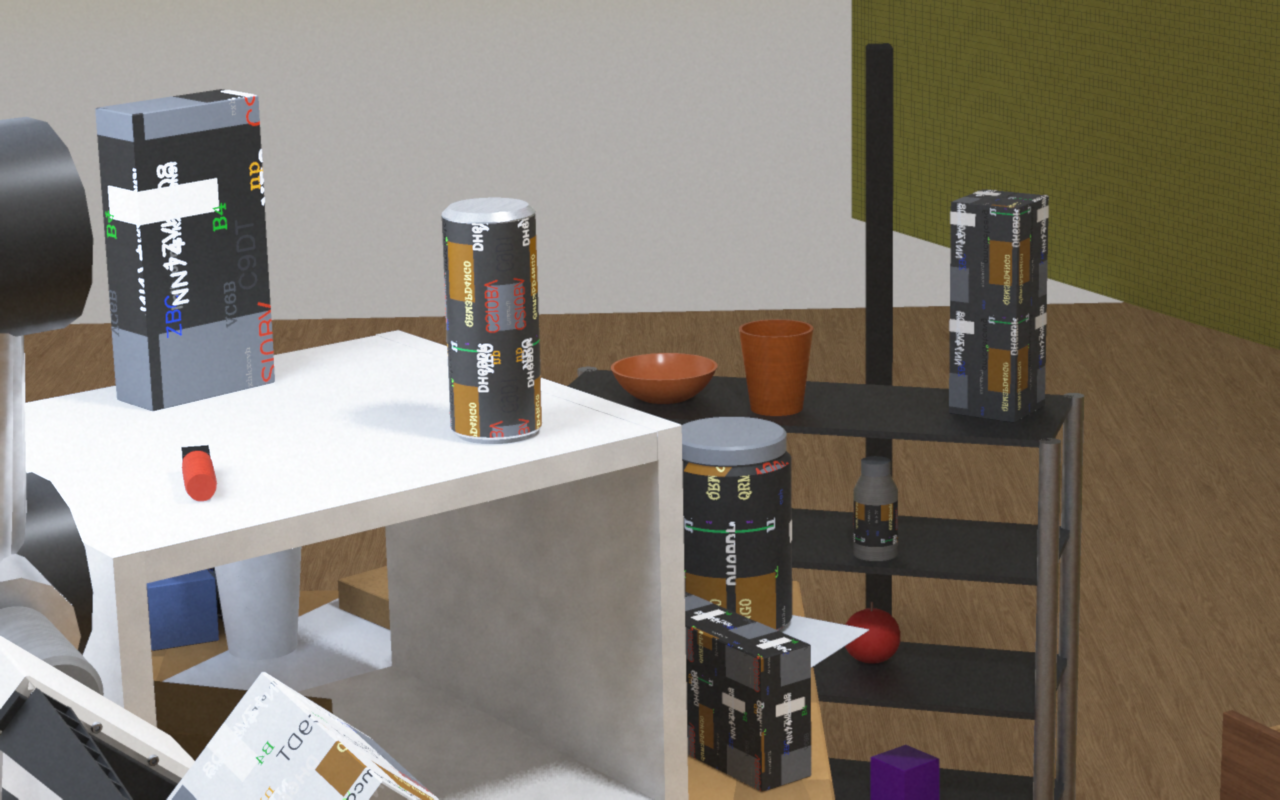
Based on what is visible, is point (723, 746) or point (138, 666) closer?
point (138, 666)

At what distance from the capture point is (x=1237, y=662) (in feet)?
13.580

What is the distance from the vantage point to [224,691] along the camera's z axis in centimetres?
168.4

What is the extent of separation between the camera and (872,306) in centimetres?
414.7

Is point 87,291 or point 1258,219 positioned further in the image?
point 1258,219

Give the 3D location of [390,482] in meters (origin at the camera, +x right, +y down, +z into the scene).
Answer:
(-0.136, 0.045, 1.508)

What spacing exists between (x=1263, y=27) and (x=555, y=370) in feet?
5.433

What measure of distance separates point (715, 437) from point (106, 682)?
0.635 meters

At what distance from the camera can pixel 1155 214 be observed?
20.385 ft

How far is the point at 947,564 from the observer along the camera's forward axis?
2.812 metres

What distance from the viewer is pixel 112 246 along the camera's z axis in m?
1.653

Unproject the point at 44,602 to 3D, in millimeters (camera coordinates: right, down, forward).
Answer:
(-272, 92, 1262)

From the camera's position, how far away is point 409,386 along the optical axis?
170.2 centimetres

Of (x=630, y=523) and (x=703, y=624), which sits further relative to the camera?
(x=703, y=624)

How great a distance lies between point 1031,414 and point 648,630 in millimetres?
1249

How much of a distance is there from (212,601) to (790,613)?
16.37 inches

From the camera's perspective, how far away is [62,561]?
1297mm
